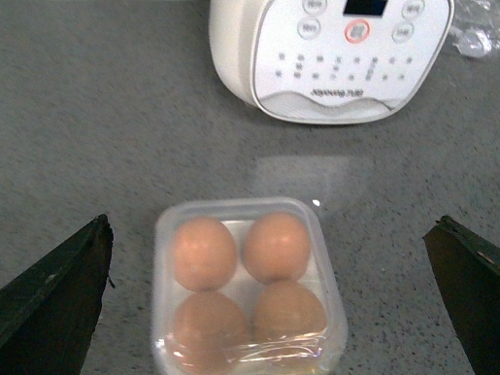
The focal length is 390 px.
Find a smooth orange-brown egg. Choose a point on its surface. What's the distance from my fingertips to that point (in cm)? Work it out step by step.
Where the fingertips would meet: pixel (268, 230), depth ≈ 10.2 cm
Smooth orange-brown egg: pixel (277, 245), depth ≈ 22.2 cm
Forward = object depth - fingertip depth = 22.2 - 10.2 = 12.0 cm
Right of the fingertips ≈ 1.6 cm
Down from the fingertips ≈ 3.4 cm
Total distance = √(forward² + right² + down²) = √(12.0² + 1.6² + 3.4²) = 12.6 cm
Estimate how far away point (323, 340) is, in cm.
19.8
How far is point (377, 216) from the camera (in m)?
0.311
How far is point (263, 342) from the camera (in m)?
0.192
